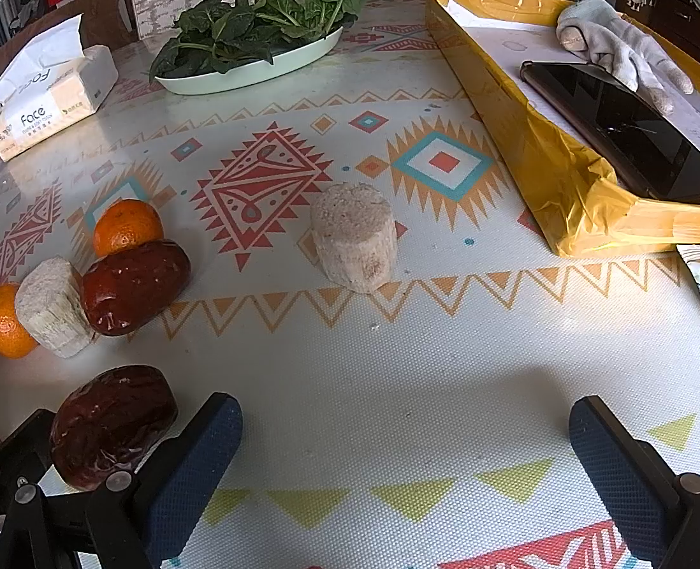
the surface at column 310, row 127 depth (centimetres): 21.8
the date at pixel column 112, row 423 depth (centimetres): 9.7
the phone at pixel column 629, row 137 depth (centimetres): 16.9
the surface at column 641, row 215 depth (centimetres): 10.5
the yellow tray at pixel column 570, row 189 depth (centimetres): 12.1
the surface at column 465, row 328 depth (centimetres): 13.1
